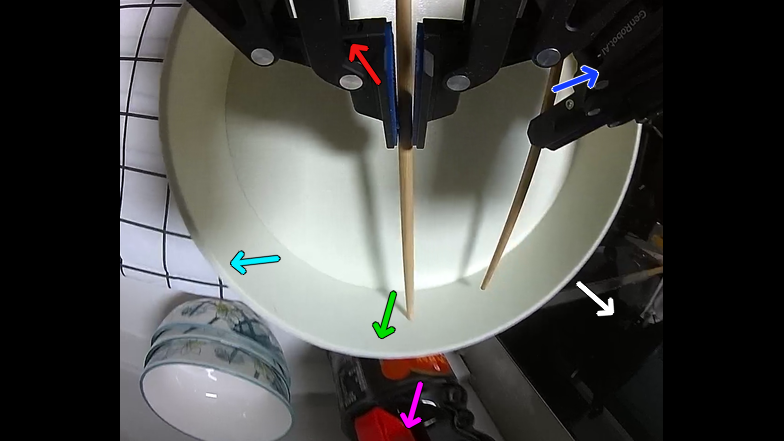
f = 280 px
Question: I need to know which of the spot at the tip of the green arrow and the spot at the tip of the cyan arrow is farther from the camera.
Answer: spot at the tip of the green arrow

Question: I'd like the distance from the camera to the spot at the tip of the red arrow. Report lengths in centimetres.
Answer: 6.4

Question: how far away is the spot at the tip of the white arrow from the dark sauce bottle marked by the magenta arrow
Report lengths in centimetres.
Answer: 37.4

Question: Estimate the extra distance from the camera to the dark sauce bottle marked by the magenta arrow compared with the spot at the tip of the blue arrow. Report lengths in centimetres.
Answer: 7.8

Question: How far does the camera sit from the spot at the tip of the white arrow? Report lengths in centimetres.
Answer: 32.7

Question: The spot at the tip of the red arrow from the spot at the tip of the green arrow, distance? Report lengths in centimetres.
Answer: 15.9

